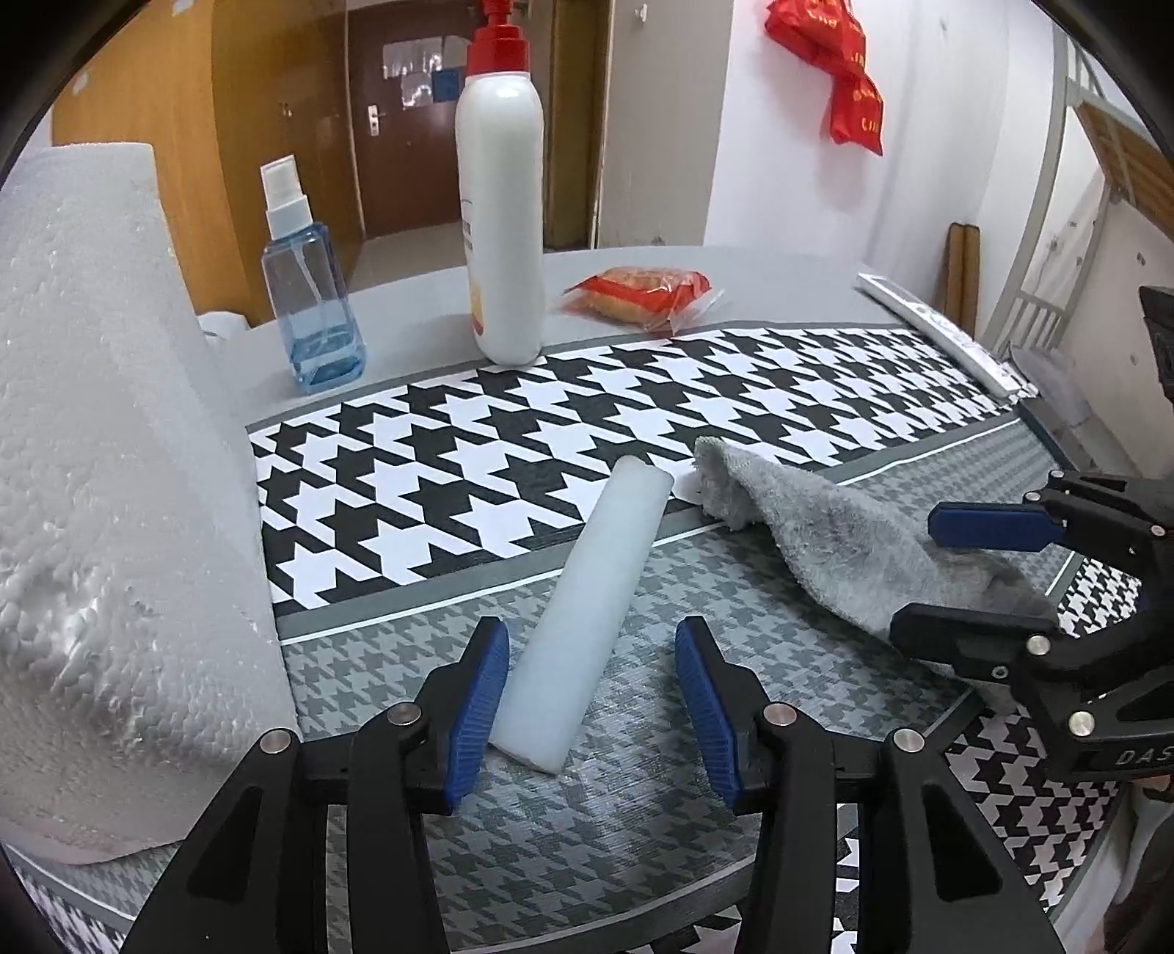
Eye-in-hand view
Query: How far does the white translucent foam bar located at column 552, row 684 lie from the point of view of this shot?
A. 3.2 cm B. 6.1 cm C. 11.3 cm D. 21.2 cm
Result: C
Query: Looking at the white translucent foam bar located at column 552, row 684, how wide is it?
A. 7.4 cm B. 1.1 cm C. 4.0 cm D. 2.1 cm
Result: D
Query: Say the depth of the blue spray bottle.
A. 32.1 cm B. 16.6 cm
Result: B
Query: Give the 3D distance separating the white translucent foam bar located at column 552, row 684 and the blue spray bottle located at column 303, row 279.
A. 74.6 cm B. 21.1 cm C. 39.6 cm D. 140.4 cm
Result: B
